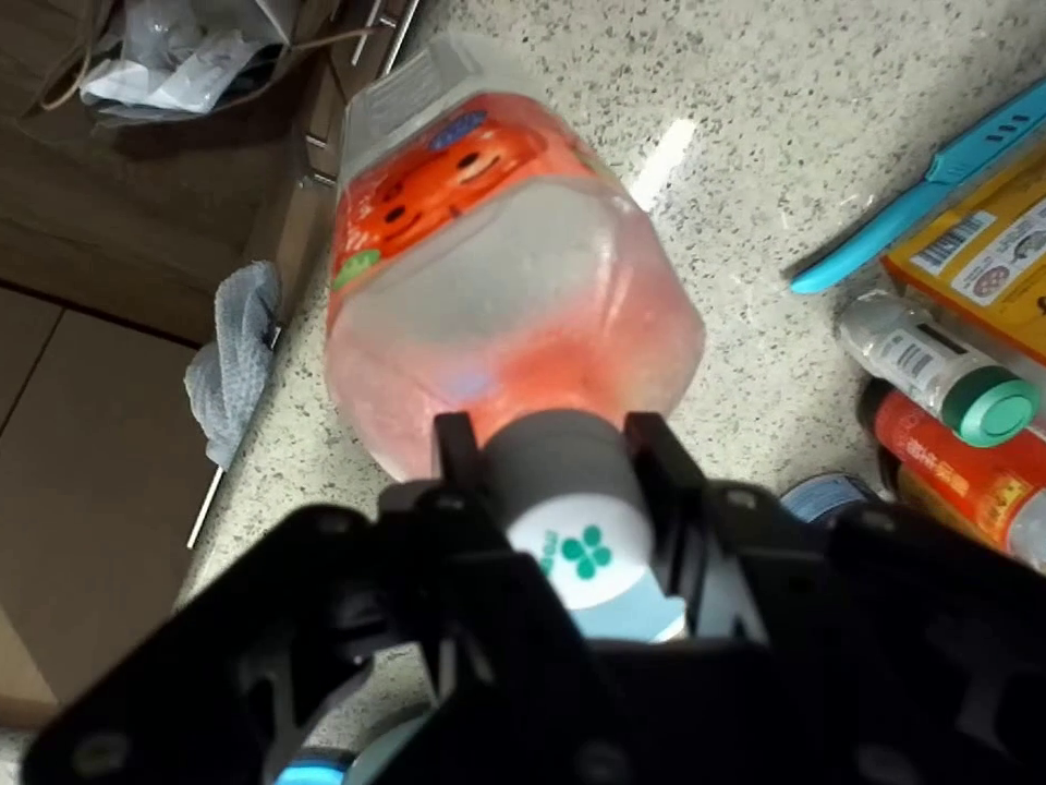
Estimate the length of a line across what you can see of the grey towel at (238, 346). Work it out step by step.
Real span ≈ 14.0 cm
Endpoints: (205, 434), (270, 263)
Span in pixels = sqrt((270 - 205)^2 + (434 - 263)^2) = 183 px
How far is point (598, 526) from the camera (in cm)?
14.4
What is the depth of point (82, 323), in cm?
119.6
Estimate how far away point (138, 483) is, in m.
0.946
